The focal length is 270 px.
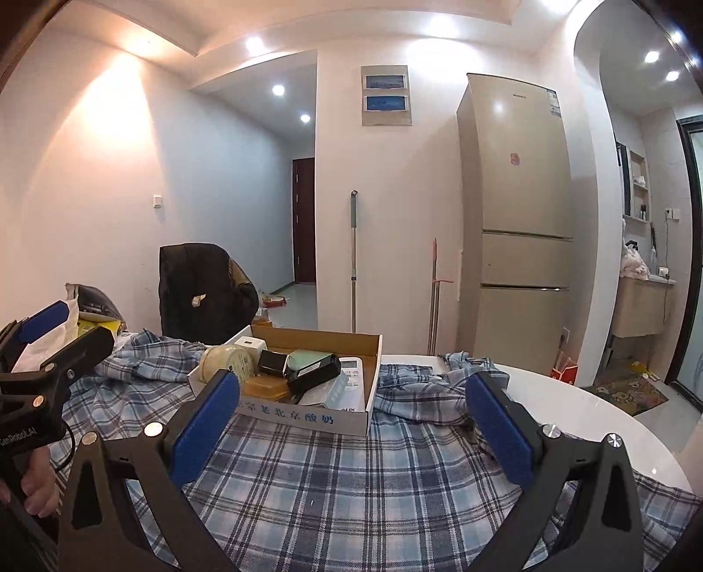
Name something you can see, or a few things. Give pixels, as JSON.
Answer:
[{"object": "white table", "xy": [584, 409]}]

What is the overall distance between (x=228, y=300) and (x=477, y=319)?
4.365ft

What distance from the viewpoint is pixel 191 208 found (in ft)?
6.80

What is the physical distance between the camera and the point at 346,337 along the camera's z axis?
1.424ft

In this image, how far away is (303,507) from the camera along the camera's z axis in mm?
174

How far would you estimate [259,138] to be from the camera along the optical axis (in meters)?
3.09

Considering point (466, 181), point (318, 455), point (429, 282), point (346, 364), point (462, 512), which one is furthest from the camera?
point (429, 282)

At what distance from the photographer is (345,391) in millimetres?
324

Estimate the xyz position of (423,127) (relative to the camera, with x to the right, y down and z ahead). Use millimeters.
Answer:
(467, -1058, 1440)

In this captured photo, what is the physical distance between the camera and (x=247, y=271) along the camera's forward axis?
3.14 meters

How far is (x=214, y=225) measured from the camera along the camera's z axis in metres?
2.45

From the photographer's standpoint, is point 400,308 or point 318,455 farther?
point 400,308

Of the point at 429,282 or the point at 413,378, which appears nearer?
the point at 413,378

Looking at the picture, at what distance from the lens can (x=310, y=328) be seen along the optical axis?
2591 mm

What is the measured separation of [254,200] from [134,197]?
6.166ft

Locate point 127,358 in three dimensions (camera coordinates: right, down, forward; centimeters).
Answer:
(-37.4, 10.9, 32.9)

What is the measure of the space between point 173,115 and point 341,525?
266.9cm

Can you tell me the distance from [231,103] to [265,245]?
196.7 cm
